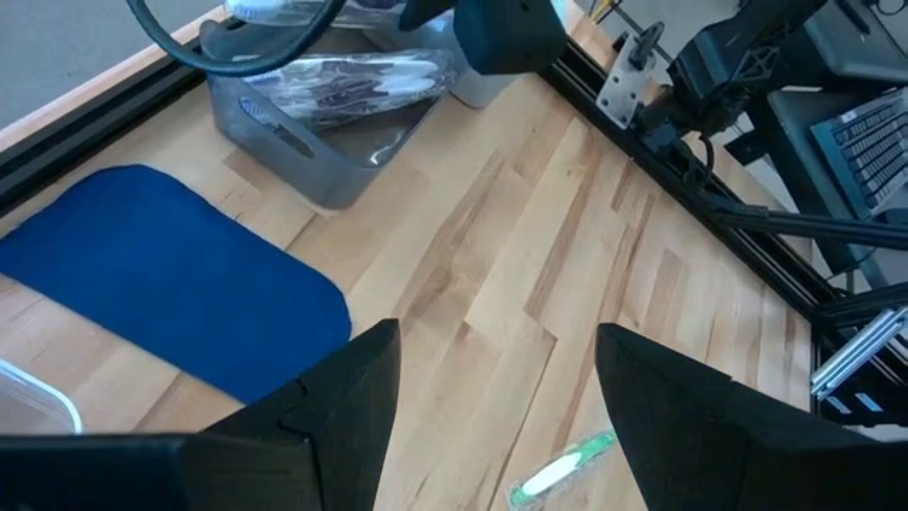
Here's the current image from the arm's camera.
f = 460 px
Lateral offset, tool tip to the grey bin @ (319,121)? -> 121 millimeters to the left
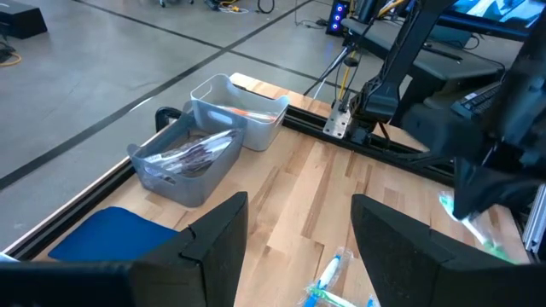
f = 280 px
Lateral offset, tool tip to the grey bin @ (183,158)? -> 177 millimeters to the left
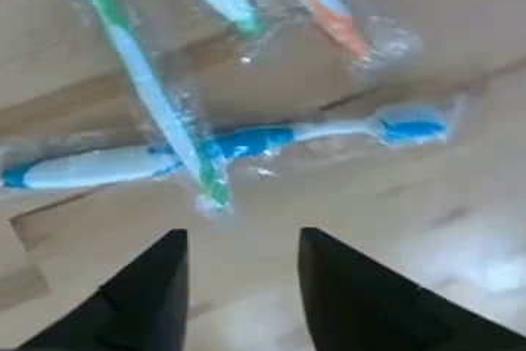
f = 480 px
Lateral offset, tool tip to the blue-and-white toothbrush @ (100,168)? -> 53 millimeters to the left
